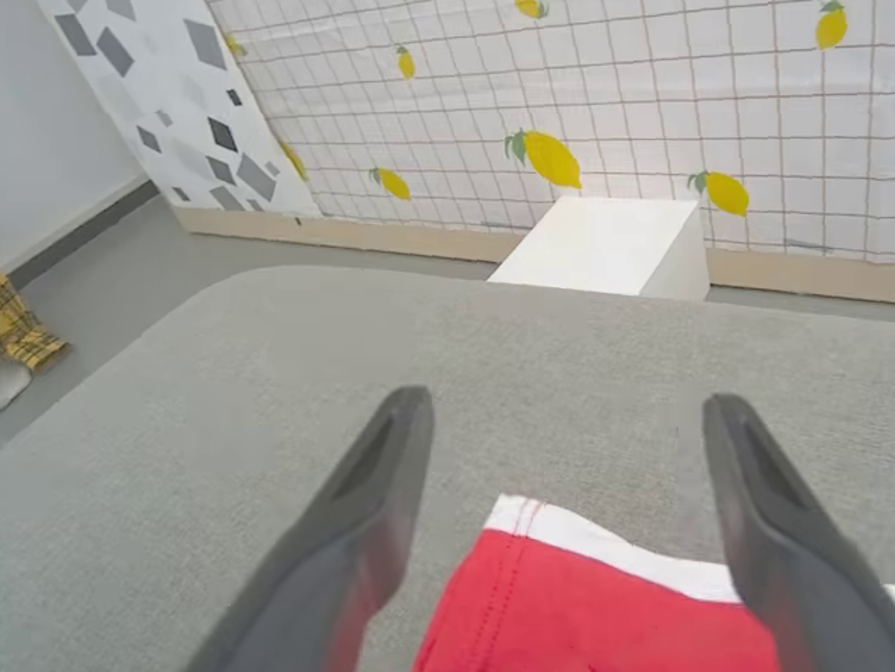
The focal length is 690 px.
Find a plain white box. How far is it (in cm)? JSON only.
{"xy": [609, 245], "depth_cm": 89.9}
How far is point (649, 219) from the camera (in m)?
0.922
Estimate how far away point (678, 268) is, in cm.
89.4
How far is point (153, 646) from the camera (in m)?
0.329
